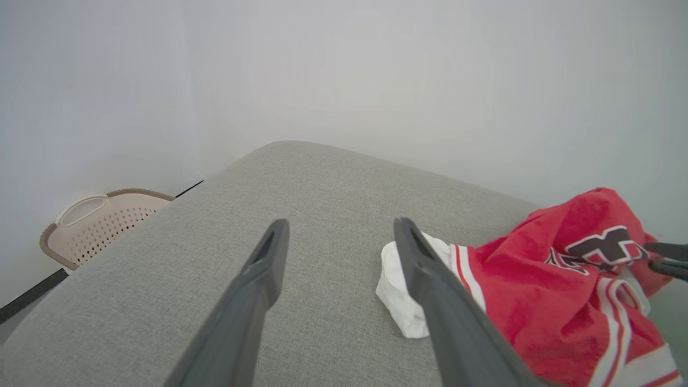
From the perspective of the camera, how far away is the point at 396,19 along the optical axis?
1.725 ft

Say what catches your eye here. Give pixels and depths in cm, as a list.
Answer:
- shirt (527,290): 19.5 cm

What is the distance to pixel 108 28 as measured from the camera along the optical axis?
53.1 centimetres

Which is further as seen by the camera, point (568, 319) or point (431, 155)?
point (431, 155)

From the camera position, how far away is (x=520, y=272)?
221 mm

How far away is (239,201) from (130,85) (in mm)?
540

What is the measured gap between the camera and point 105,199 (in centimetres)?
64.2

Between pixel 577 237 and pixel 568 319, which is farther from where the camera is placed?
pixel 577 237

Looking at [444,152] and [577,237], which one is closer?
[577,237]

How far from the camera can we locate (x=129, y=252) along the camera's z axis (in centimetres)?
25.5

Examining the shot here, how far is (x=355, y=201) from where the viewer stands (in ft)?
1.155

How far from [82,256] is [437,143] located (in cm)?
88.2

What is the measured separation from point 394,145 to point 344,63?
0.223 meters

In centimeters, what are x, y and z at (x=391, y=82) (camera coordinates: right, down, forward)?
(10.9, -23.2, 58.6)

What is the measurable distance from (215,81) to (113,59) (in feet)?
0.743

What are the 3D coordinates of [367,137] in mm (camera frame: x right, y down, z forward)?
(63, -122, 658)

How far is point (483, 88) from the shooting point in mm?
545

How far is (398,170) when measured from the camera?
17.91 inches
